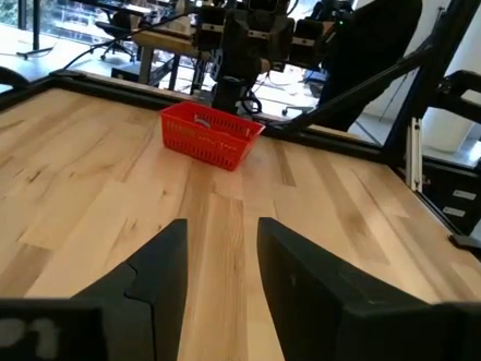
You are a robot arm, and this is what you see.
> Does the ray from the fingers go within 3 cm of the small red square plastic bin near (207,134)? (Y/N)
N
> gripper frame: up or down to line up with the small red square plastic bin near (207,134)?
Shift down.
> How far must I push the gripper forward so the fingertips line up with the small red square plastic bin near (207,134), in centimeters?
About 42.6 cm along the axis.
